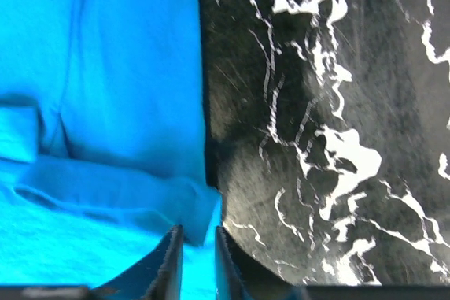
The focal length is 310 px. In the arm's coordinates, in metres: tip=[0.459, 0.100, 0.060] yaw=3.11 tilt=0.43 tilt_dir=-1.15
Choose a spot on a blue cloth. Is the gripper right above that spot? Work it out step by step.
Blue cloth: at (76, 130)
Where the gripper would land: (203, 218)
Gap right in the image ≈ -0.073 m
Gap up in the image ≈ 0.039 m
Image right, in the arm's axes = (cos(yaw), sin(yaw)) = (cos(3.11), sin(3.11)) = (-1.000, 0.032)
Image up, in the arm's axes = (-sin(yaw), cos(yaw)) = (-0.032, -1.000)
Move = gap right × image right + gap up × image up = -0.073 × (-1.000, 0.032) + 0.039 × (-0.032, -1.000) = (0.072, -0.041) m
Goal = tip + move = (0.459, 0.100) + (0.072, -0.041) = (0.531, 0.059) m
Distance to move = √(0.072² + (-0.041)²) = 0.083 m
Lined up (within 0.02 m)? 0.083 ≥ 0.02, so no
